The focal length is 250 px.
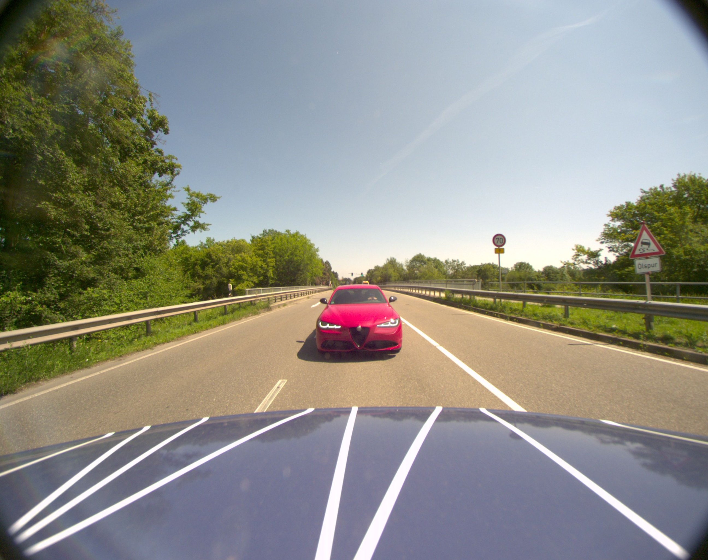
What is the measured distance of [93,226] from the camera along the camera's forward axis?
755 centimetres

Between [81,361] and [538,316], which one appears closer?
[81,361]

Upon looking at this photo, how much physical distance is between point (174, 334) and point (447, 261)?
2730 inches

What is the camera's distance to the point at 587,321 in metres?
7.21

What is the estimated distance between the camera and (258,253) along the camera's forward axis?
166ft

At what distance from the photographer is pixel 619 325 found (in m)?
6.66

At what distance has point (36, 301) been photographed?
623 cm

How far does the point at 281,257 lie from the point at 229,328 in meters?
48.9

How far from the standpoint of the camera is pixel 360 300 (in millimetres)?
8386

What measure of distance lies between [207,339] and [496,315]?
10.6 m

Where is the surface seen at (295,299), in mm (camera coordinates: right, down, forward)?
(-5204, 1460, 21673)

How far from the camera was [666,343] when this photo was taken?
5.07 meters

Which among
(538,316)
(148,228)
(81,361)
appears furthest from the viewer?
(148,228)

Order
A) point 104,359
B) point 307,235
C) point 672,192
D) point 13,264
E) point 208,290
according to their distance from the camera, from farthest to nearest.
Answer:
point 307,235 > point 208,290 > point 672,192 > point 13,264 > point 104,359

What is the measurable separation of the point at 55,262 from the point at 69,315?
5.24ft

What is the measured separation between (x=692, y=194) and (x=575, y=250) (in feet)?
24.0

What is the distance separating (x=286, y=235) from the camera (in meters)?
57.0

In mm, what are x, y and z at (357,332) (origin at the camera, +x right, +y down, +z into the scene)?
(49, 979, 4890)

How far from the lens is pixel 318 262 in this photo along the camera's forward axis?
57.7 meters

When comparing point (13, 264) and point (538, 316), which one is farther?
point (538, 316)

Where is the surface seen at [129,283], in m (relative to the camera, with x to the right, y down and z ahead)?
(-9.76, 0.04, 10.73)

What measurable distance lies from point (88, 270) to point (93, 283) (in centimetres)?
40

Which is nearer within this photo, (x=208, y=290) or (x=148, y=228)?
(x=148, y=228)
